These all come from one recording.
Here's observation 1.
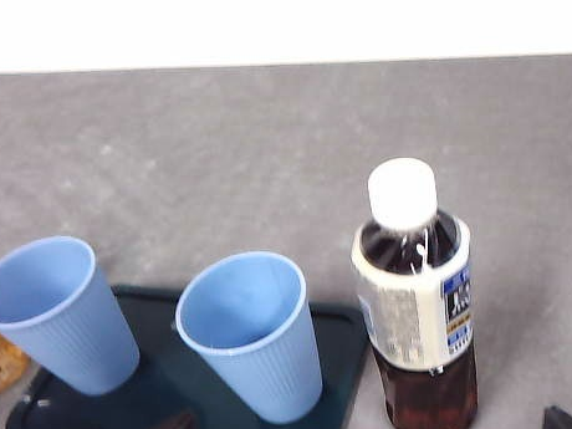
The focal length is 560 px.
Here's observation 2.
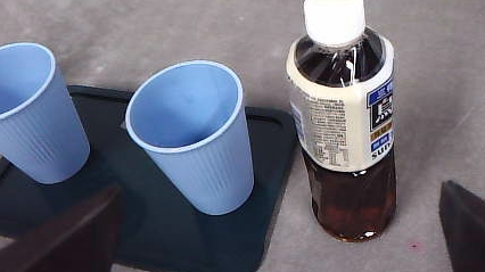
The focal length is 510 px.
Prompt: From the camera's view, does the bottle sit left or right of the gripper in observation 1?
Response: right

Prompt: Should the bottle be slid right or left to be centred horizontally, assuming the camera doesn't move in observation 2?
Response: left

